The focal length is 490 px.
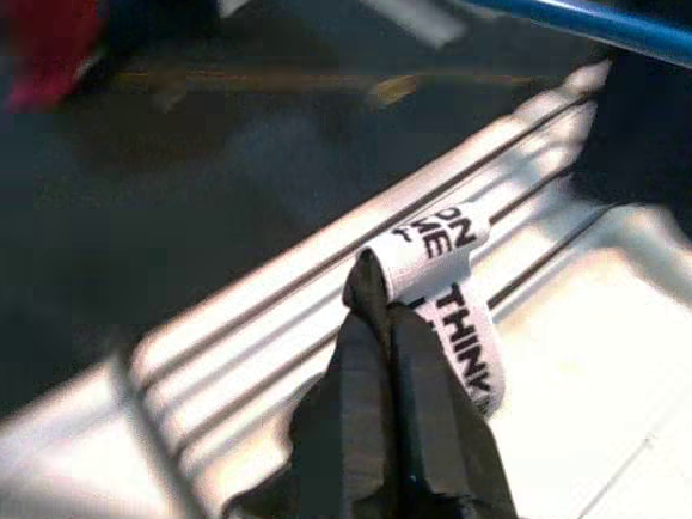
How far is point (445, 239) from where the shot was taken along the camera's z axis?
11.0 centimetres

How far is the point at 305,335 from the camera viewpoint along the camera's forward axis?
808 mm

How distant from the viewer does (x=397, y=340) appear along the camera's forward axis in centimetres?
8.1

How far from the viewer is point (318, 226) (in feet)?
3.05

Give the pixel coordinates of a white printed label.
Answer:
(441, 273)

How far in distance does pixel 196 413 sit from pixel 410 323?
0.72m

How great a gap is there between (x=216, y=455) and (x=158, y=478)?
0.283 feet

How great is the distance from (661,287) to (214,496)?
31.93 inches

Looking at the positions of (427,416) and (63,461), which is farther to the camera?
(63,461)

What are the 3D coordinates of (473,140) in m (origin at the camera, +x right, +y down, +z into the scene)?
(0.280, -0.260, 1.062)

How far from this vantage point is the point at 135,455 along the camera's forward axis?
2.292 feet

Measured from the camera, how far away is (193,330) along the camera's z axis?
32.21 inches

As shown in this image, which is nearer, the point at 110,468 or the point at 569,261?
the point at 110,468

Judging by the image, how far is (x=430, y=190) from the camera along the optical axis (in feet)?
3.16

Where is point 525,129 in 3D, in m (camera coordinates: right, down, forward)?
(0.391, -0.283, 1.057)

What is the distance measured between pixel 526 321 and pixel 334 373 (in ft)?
2.65

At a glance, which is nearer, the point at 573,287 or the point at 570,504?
the point at 570,504

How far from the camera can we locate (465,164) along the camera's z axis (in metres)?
1.02
